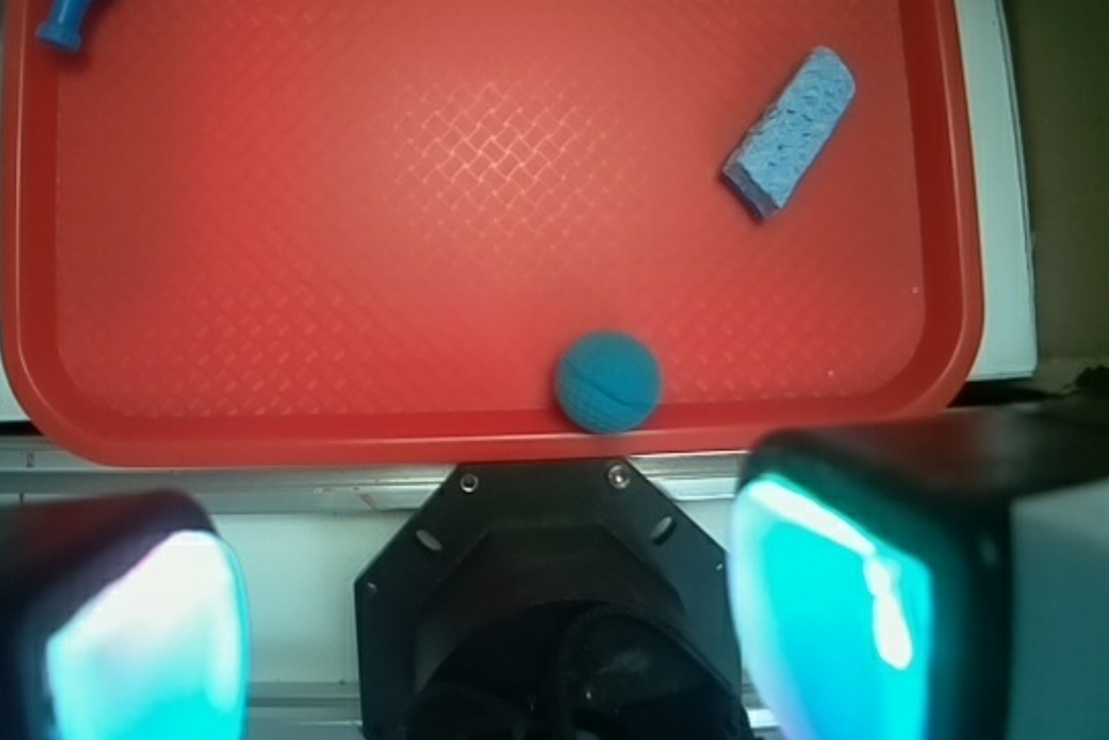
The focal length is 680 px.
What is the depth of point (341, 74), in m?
0.288
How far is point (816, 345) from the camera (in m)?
0.283
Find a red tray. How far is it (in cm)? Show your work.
Location: (488, 386)
Endpoints: (3, 129), (966, 129)
Apparent span = 966 - 3 = 963 px
Physical span ≈ 40.8 cm
Distance from the camera = focal length * physical span / apparent span = 680 * 40.8 / 963 = 28.8 cm
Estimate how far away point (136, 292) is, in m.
0.280
